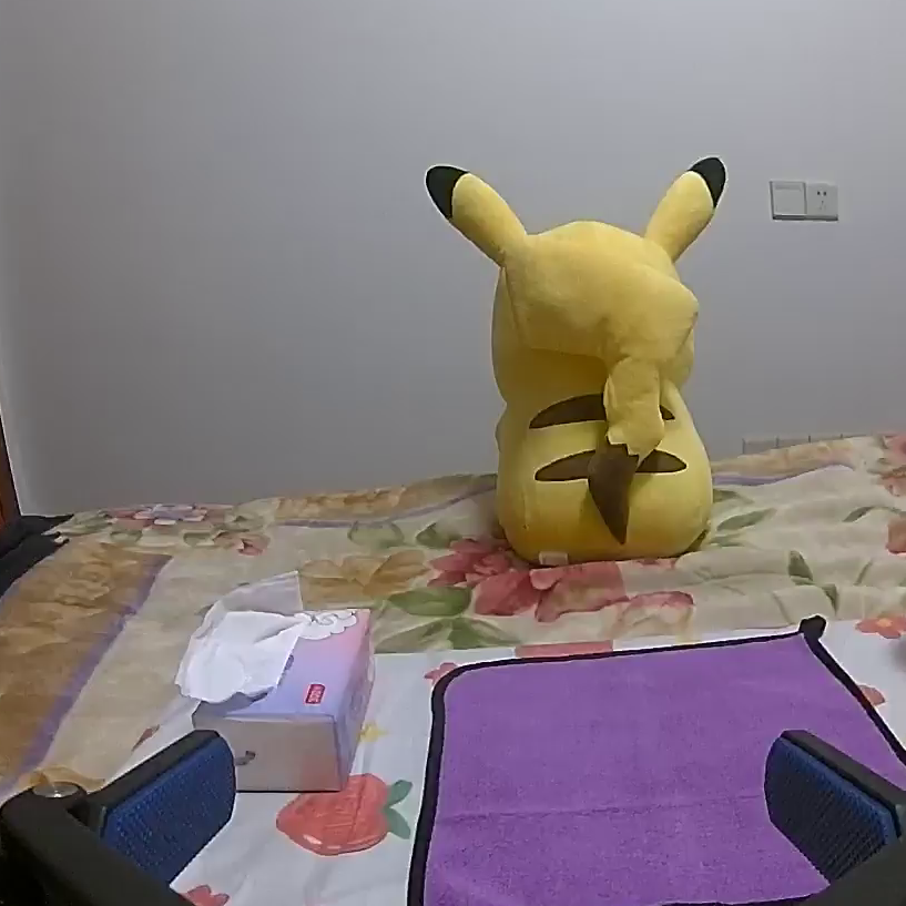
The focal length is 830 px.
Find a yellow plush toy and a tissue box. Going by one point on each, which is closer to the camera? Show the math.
Yellow plush toy: at (606, 472), depth: about 80.4 cm
Tissue box: at (291, 737), depth: about 47.0 cm
Comparison: 47.0 < 80.4
Answer: tissue box
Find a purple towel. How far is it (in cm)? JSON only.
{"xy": [587, 783], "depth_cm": 47.2}
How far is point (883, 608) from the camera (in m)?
0.71
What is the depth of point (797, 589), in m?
0.76
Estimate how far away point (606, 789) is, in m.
0.46
